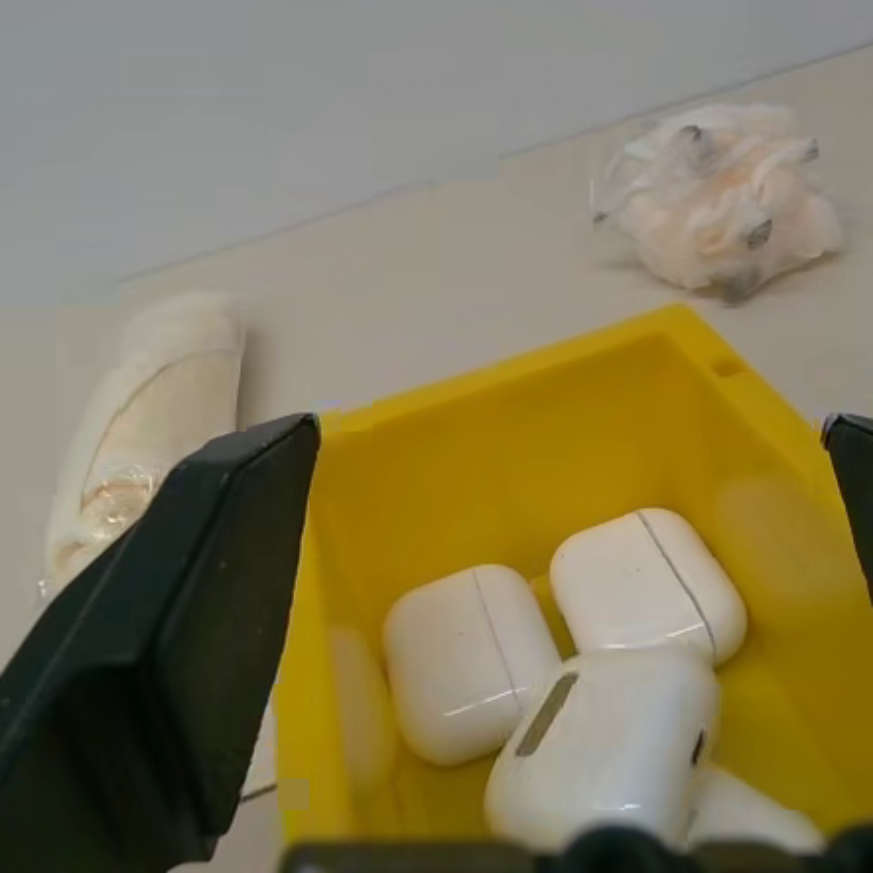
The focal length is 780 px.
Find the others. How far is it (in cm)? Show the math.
Location: (454, 663)
Edges: (392, 694), (550, 633)
Apparent size = sqrt((550 - 392)^2 + (694 - 633)^2) = 169 px
True size ≈ 4.2 cm
Distance from the camera = focal length * true size / apparent size = 780 * 4.2 / 169 = 19.4 cm
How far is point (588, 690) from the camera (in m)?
0.166
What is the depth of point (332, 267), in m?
0.449
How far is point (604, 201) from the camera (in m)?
0.357
